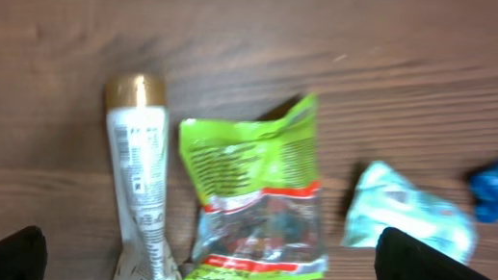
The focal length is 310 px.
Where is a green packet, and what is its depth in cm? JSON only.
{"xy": [258, 196], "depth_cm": 25.8}
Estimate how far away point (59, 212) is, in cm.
27.2
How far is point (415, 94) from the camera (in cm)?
31.8
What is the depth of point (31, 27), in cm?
26.3
